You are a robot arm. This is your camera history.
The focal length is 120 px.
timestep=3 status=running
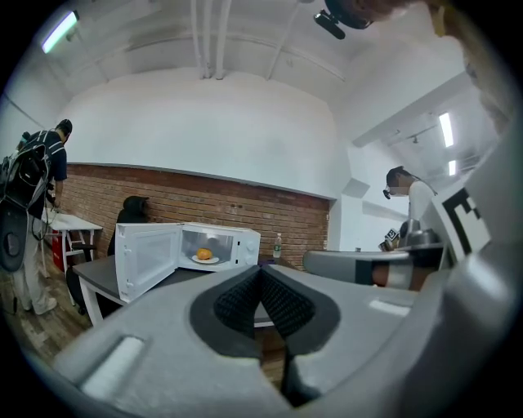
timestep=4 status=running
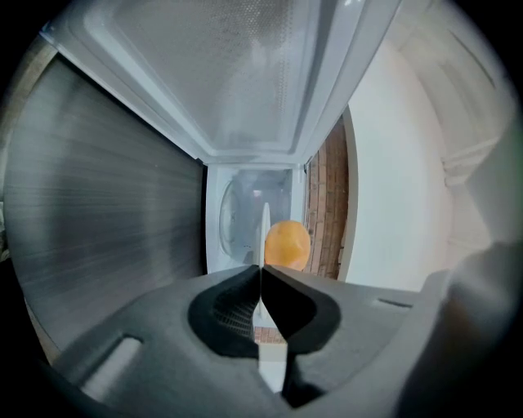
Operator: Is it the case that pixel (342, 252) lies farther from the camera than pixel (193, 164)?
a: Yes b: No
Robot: a
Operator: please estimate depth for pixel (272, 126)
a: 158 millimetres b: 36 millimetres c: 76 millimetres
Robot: a
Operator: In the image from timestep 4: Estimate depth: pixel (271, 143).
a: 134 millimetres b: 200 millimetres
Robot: b
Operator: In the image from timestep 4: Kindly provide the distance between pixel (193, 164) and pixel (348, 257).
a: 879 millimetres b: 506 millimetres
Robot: a
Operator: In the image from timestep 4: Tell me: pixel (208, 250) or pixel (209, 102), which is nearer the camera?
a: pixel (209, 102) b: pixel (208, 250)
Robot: a
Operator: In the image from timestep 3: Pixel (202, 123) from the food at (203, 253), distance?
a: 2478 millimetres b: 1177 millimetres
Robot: b
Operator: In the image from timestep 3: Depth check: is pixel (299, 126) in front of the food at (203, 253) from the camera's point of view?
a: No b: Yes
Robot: a
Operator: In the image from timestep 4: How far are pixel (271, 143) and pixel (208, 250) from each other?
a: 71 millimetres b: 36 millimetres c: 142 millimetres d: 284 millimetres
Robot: d
